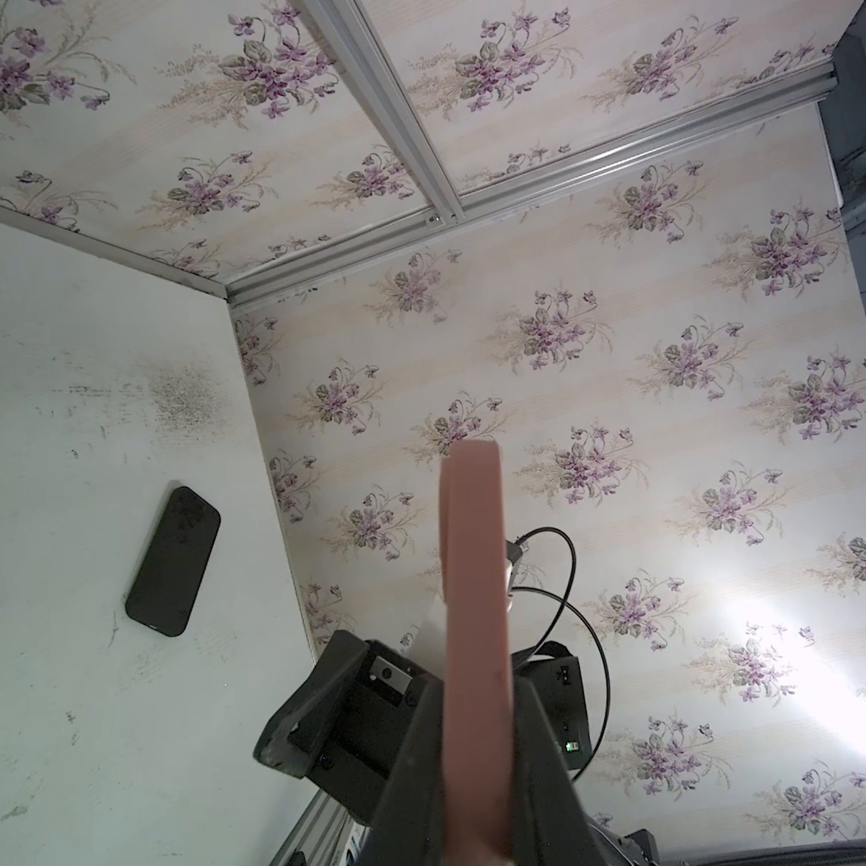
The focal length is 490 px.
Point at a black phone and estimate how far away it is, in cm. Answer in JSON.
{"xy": [164, 590], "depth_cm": 53.2}
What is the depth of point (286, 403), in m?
0.860
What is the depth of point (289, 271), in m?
0.822
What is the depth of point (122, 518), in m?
0.510
